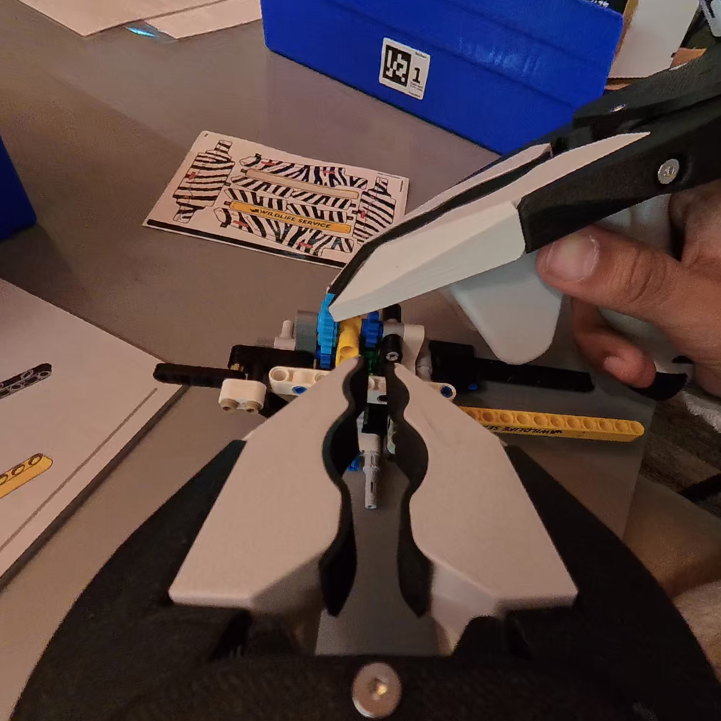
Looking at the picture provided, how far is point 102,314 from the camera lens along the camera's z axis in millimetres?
212

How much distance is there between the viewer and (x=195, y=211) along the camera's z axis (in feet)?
0.871

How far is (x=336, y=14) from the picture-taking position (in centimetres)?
35.4

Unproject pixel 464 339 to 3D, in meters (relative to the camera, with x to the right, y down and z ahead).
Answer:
(0.060, -0.010, 0.233)

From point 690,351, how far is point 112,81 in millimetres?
402

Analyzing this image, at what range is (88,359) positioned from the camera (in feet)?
0.631

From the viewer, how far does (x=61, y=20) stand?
0.376 meters

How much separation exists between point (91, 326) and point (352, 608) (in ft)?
0.557

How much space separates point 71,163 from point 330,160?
16.0 centimetres

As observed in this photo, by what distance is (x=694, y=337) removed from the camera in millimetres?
138

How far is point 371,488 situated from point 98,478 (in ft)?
0.346

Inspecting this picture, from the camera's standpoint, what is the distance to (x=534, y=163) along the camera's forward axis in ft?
0.493

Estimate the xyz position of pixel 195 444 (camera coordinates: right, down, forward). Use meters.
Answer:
(-0.068, 0.037, 0.177)

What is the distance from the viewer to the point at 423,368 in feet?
0.544

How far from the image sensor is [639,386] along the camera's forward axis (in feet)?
0.577

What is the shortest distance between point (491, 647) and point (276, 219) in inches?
10.35

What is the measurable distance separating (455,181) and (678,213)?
0.666ft

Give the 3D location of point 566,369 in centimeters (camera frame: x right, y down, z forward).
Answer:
(11.6, 0.6, 22.7)
